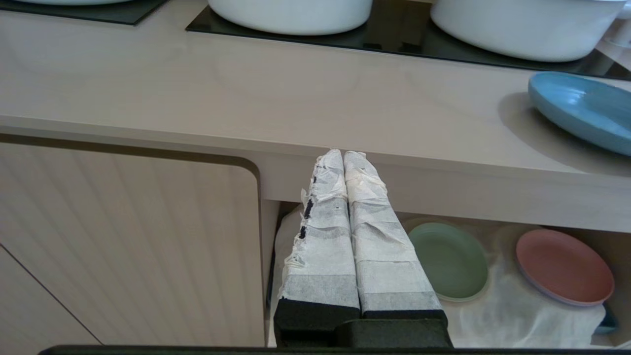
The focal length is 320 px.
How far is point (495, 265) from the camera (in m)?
0.767
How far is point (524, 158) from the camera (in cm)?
37.4
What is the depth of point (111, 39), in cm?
49.4
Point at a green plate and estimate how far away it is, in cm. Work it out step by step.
Pixel: (451, 259)
Opposite edges: (437, 221), (471, 296)
Span in the image = sqrt((471 - 437)**2 + (296 - 221)**2) = 82 px
Actual span ~ 19.0 cm
Distance = focal length * actual span / span in the image = 320 * 19.0 / 82 = 74.1 cm
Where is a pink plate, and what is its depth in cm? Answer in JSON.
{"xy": [564, 266], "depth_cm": 78.1}
